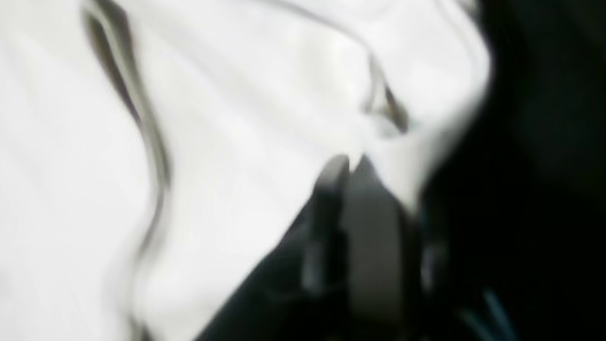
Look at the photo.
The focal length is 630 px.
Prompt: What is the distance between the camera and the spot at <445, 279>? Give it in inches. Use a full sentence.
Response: Along the camera's viewing axis, the spot at <445, 279> is 3.5 in out.

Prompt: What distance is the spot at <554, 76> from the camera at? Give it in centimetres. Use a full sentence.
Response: The estimated depth of the spot at <554, 76> from the camera is 10.5 cm.

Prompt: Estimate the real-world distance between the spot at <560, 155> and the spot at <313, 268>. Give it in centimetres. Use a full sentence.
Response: Between the spot at <560, 155> and the spot at <313, 268>, the distance is 5.0 cm.

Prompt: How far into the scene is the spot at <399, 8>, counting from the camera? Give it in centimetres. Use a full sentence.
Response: The spot at <399, 8> is at a depth of 11.8 cm.

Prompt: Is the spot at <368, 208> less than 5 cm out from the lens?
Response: no

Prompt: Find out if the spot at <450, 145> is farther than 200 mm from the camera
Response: no

